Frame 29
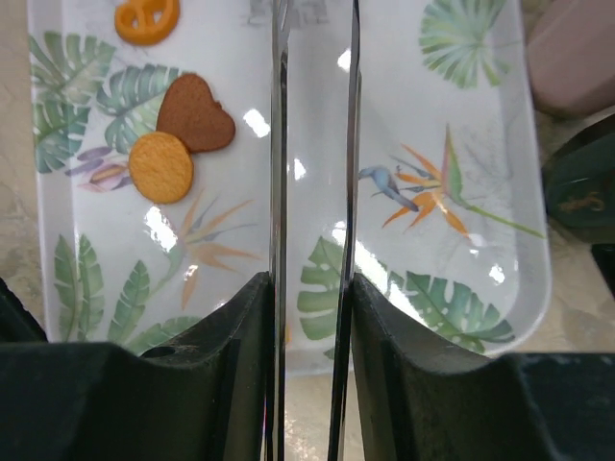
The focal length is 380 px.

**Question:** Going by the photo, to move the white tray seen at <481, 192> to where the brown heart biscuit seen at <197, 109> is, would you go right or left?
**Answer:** left

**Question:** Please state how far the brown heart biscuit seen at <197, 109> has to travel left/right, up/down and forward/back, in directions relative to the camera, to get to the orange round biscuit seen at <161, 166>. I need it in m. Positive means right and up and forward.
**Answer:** [-0.021, -0.035, -0.003]

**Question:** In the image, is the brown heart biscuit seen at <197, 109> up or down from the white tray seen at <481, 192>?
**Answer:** up

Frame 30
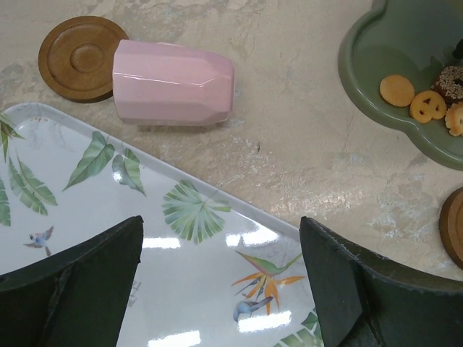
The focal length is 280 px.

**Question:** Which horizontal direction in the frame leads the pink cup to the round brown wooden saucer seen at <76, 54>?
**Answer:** left

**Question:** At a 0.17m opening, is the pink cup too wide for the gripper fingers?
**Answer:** no

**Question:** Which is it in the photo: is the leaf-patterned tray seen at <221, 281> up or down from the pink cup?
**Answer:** down

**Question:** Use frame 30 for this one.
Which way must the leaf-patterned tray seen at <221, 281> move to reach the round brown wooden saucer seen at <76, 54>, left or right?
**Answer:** left

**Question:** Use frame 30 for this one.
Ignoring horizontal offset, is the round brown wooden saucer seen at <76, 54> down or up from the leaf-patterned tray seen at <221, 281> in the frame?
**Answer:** up

